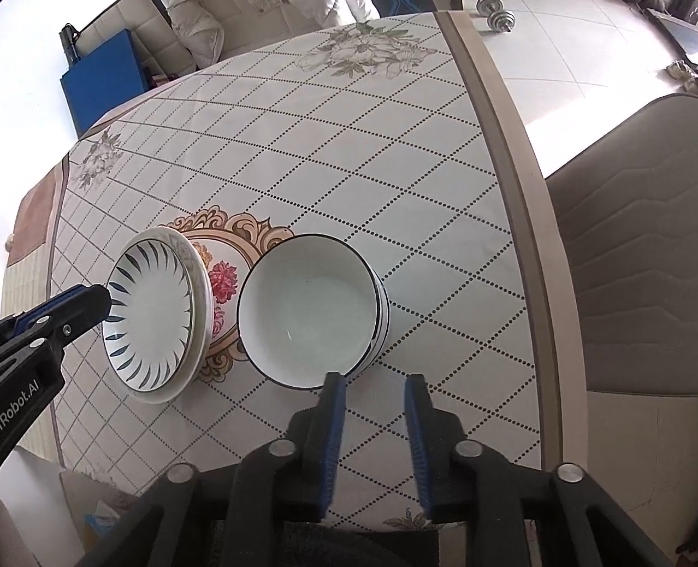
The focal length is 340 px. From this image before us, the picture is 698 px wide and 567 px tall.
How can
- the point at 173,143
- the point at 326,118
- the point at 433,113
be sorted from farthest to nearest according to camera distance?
the point at 173,143
the point at 326,118
the point at 433,113

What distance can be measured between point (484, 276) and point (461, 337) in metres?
0.065

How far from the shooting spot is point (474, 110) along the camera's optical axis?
0.350m

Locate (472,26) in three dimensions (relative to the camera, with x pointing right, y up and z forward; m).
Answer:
(0.177, 0.396, 0.377)

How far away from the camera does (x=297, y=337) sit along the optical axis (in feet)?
0.987

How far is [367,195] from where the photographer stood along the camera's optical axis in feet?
1.176

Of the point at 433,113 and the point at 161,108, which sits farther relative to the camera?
the point at 161,108

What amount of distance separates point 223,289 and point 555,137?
1278mm

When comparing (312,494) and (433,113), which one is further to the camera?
(433,113)

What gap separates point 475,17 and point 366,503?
6.326ft

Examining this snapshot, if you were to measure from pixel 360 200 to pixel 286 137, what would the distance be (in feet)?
0.460

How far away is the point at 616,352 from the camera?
0.382 m

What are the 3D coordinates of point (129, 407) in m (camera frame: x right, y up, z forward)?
(-0.319, -0.171, 0.386)

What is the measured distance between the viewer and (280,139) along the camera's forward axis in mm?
400

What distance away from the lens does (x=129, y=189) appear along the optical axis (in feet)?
1.508

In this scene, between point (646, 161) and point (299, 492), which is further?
point (646, 161)

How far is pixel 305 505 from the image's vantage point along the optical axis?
0.066m

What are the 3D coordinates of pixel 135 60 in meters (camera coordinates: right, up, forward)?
(-0.733, 0.753, 0.773)

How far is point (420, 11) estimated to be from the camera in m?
1.113

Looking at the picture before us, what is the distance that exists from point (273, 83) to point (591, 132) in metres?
1.270

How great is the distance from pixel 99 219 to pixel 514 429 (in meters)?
0.688

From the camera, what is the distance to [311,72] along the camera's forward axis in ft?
1.364

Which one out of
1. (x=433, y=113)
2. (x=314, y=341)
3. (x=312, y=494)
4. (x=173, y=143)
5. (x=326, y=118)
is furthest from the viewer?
(x=173, y=143)
